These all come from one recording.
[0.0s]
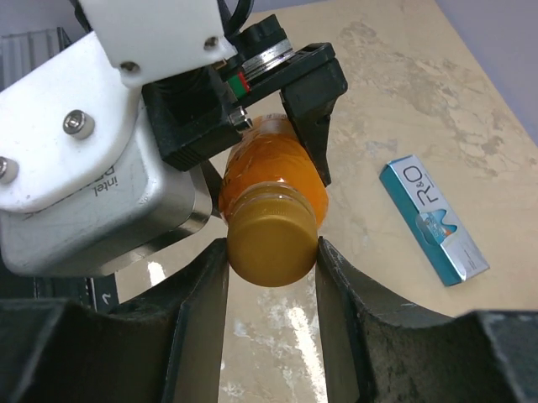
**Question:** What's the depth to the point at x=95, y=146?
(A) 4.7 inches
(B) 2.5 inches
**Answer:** B

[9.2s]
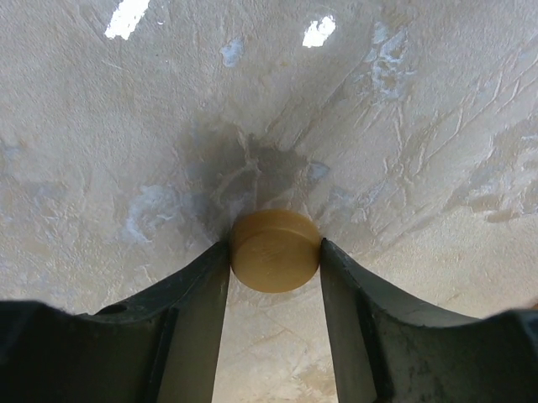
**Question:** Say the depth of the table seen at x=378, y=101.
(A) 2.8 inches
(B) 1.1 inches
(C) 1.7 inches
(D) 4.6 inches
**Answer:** D

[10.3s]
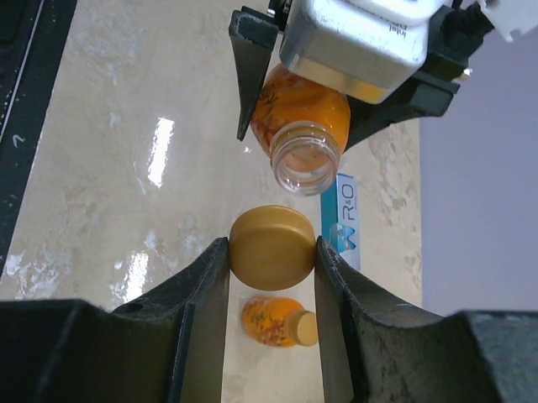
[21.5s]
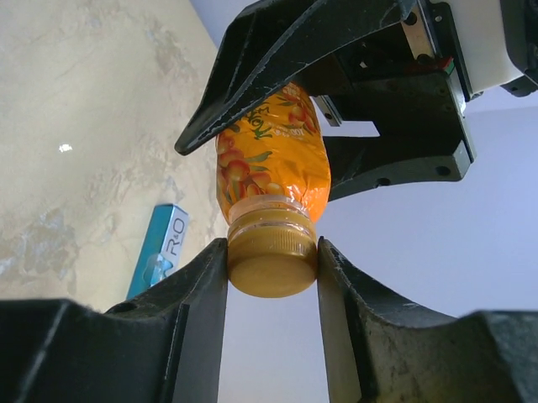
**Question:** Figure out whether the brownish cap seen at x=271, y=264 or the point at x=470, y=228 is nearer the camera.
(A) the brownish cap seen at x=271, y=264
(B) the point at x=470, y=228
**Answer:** A

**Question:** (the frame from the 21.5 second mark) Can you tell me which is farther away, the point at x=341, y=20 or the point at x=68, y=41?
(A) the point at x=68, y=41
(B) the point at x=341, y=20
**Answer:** A

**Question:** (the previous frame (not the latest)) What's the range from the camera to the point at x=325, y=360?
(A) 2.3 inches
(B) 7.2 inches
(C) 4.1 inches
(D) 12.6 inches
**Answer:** C

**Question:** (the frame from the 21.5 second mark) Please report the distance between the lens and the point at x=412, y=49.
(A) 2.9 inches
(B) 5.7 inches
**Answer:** B

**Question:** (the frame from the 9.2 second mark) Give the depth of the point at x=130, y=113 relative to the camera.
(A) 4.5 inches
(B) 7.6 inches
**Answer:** A

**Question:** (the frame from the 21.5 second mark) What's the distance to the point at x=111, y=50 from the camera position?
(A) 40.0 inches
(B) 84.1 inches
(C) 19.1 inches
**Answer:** C

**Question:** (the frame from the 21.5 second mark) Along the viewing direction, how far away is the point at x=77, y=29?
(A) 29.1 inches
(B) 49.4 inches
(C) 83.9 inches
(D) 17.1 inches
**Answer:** D

